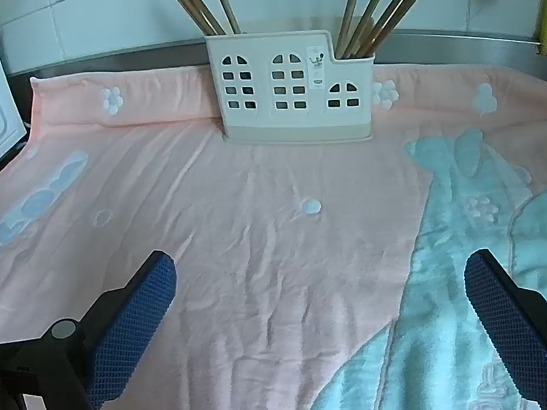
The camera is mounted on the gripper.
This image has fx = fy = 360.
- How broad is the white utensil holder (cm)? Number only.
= 18.7
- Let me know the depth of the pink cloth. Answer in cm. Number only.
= 26.9
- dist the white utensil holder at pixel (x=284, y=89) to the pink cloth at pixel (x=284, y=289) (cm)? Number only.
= 22.9
